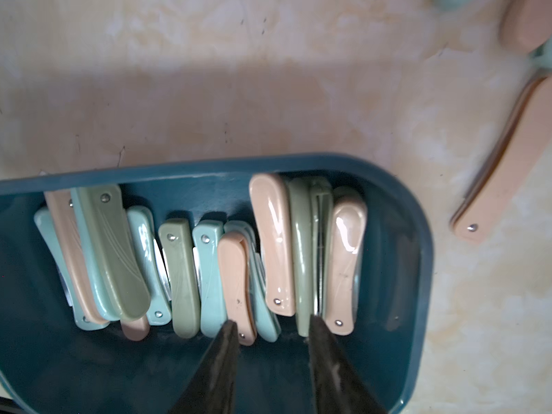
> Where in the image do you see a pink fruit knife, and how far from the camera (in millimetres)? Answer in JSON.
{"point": [273, 243], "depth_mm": 152}
